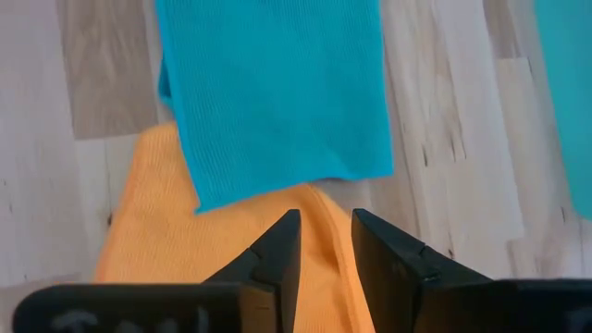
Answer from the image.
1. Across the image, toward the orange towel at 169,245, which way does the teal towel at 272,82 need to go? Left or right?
Left
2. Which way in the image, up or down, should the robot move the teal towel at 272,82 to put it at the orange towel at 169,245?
Down
